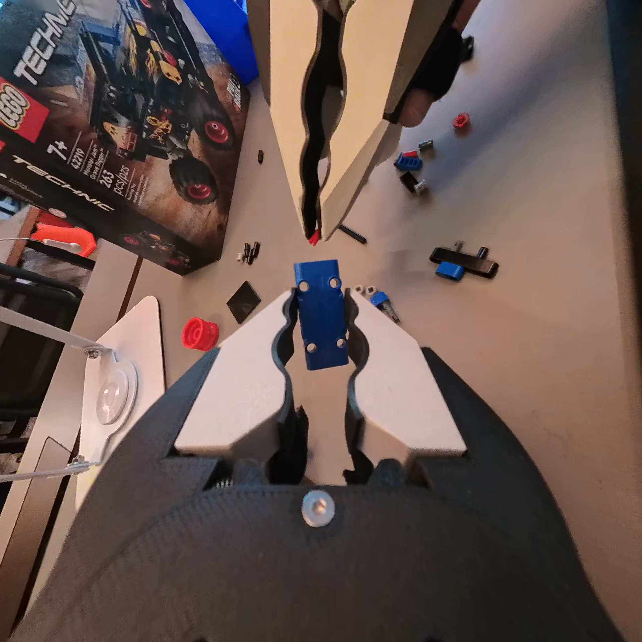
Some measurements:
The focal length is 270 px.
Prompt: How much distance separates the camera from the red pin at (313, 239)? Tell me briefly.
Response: 157 mm.

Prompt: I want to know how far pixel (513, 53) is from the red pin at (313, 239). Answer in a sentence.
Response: I get 206 mm.

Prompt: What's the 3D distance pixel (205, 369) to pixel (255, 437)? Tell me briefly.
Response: 30 mm or so.

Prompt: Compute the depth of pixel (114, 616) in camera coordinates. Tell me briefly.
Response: Somewhere near 38 mm.

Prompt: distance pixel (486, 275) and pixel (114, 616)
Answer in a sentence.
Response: It comes to 188 mm.

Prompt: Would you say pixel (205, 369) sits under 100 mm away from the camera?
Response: yep

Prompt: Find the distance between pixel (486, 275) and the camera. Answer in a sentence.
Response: The depth is 159 mm.

